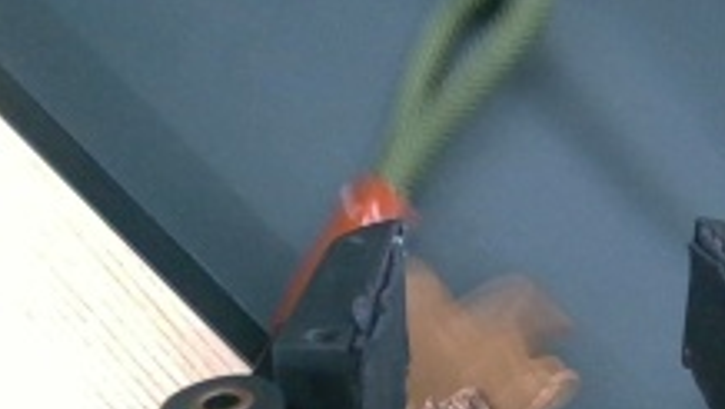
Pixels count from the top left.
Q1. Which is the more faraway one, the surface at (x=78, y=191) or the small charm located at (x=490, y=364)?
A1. surface at (x=78, y=191)

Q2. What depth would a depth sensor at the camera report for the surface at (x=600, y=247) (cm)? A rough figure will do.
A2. 16

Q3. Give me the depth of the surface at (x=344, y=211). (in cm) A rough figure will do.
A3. 17

